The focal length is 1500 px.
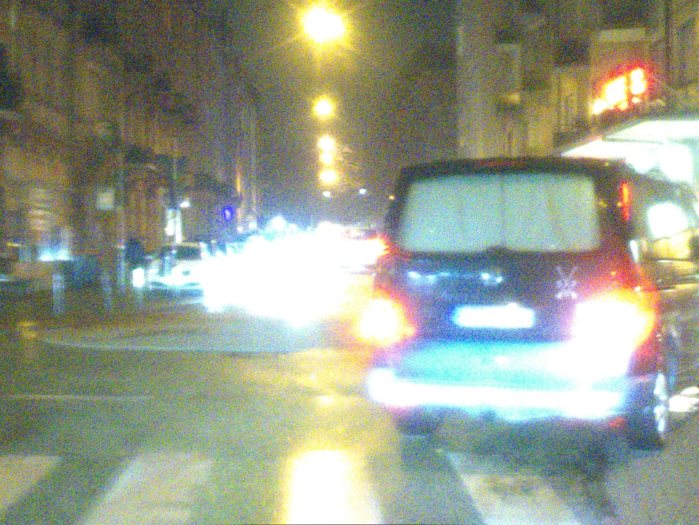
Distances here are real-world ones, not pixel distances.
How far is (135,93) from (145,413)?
48.8 metres

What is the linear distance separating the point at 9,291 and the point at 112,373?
2166cm

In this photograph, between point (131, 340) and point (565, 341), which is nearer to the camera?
point (565, 341)

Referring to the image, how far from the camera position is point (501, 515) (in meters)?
8.02

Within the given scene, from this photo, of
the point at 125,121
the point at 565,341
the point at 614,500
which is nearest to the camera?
the point at 614,500

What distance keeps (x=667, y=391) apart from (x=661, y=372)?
2.29 ft

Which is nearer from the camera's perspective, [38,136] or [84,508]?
[84,508]

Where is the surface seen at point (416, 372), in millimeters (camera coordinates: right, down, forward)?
(424, 684, 9424)

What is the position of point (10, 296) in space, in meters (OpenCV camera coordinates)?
(-8.19, 0.83, 36.05)

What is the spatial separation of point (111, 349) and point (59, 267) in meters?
24.5

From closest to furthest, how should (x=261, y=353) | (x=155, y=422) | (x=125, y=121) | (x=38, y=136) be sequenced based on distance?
1. (x=155, y=422)
2. (x=261, y=353)
3. (x=38, y=136)
4. (x=125, y=121)

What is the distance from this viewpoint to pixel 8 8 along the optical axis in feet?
119

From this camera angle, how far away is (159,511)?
8018mm

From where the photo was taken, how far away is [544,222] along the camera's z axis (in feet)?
30.7

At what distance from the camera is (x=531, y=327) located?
9223mm

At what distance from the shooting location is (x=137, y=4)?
60.6 metres

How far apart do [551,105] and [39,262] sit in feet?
74.2

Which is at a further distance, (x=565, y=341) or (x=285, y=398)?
(x=285, y=398)

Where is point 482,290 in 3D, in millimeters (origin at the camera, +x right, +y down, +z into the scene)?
(822, 170, 9301)

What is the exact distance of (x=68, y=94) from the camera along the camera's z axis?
1751 inches

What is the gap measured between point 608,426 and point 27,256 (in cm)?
2985

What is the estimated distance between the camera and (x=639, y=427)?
9.26 meters

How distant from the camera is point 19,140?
36814 mm
